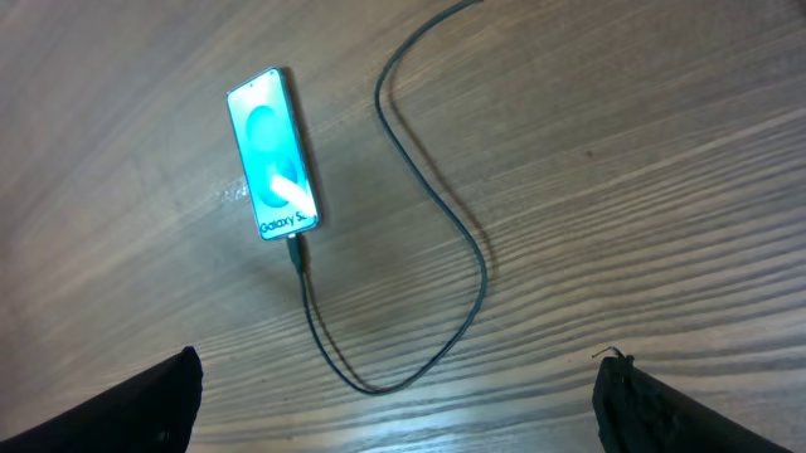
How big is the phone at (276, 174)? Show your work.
True size ~ 14.5 cm
Endpoints: (253, 78), (291, 233)
Apparent size = sqrt((291 - 253)**2 + (233 - 78)**2) = 160 px
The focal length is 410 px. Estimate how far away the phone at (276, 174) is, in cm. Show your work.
Depth = focal length * true size / apparent size = 410 * 14.5 / 160 = 37.2 cm
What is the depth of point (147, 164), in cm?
45.2
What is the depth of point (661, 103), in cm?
24.8
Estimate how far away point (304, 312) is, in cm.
37.5
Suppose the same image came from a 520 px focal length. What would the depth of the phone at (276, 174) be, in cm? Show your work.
Depth = focal length * true size / apparent size = 520 * 14.5 / 160 = 47.1 cm
